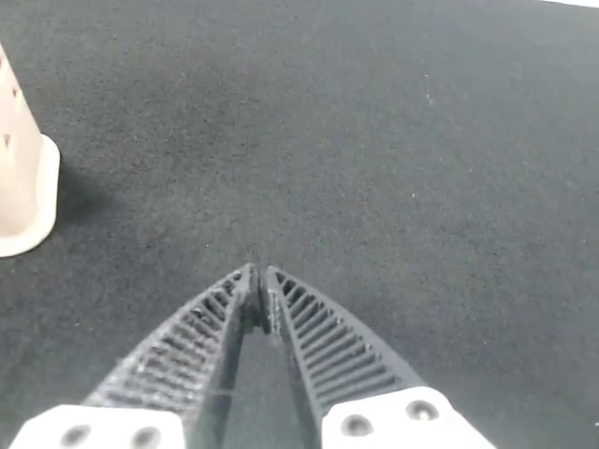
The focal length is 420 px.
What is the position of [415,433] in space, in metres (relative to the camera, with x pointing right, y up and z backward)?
(0.021, -0.038, -0.075)

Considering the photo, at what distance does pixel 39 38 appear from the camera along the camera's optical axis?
254mm

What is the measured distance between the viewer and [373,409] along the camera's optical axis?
79 millimetres

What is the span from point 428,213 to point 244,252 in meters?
0.096

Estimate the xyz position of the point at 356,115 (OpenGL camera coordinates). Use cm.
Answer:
(3.7, 6.1, -25.0)

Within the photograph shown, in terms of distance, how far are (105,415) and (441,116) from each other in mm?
238

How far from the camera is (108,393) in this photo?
0.087 metres

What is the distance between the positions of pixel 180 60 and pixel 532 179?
215 millimetres

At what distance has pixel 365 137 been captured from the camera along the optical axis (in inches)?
9.50

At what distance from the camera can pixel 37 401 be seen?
15.4cm

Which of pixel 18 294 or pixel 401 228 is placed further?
pixel 401 228

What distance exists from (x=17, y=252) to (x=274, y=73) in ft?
0.551

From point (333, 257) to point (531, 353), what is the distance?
0.311 ft

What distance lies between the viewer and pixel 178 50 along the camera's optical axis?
0.863 feet

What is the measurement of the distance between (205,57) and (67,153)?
0.101 metres

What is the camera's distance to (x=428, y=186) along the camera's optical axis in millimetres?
227

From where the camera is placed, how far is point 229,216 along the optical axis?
0.205 m

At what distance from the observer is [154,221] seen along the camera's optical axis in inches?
7.81

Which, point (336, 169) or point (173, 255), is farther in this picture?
point (336, 169)

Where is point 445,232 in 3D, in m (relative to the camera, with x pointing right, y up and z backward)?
(0.076, -0.007, -0.213)

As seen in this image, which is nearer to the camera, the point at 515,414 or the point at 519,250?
the point at 515,414
